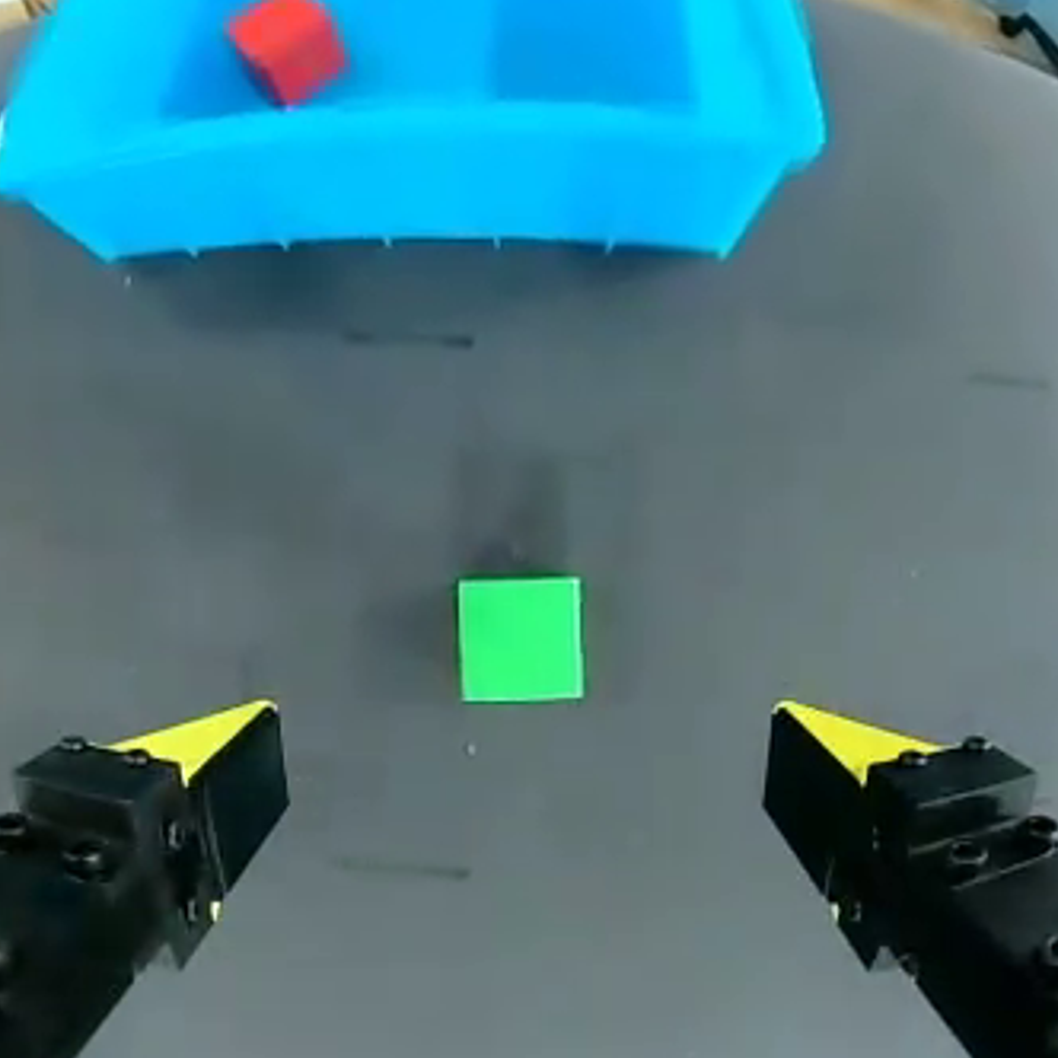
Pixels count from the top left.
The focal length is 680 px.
- Is the green cube at x=521, y=635's width bigger than 0.05 m?
- no
- What is the direct line distance between the red cube at x=291, y=43 and the green cube at x=521, y=635?
- approx. 0.194 m
- depth from camera for the green cube at x=521, y=635
- approx. 0.154 m
